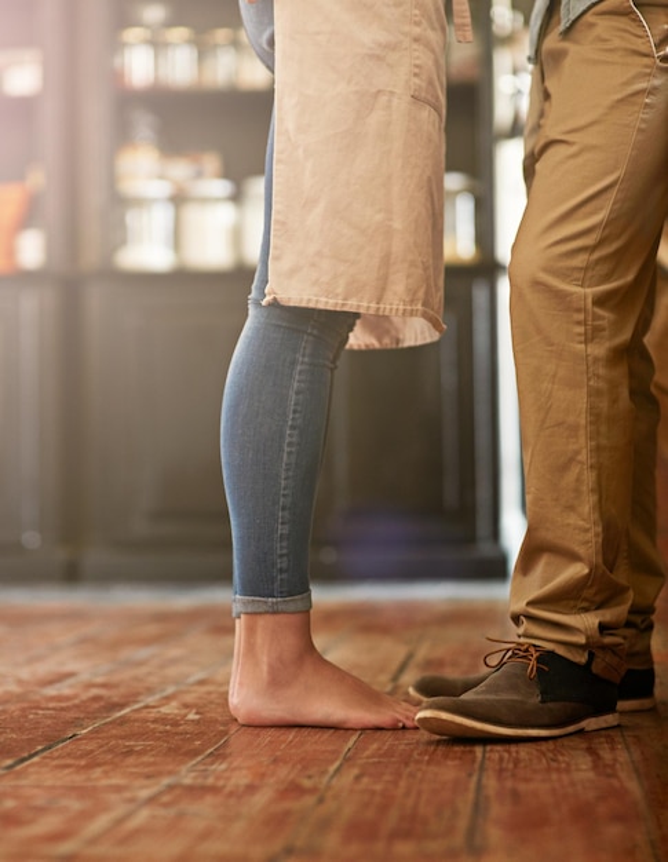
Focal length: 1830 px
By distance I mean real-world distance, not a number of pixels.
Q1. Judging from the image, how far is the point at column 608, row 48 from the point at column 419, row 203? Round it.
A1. about 1 foot

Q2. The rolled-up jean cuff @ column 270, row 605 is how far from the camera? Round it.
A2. about 7 feet

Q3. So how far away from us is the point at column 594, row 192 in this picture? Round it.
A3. about 7 feet

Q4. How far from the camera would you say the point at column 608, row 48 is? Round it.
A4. about 7 feet

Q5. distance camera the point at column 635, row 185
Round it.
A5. about 7 feet

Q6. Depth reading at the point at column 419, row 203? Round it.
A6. about 7 feet

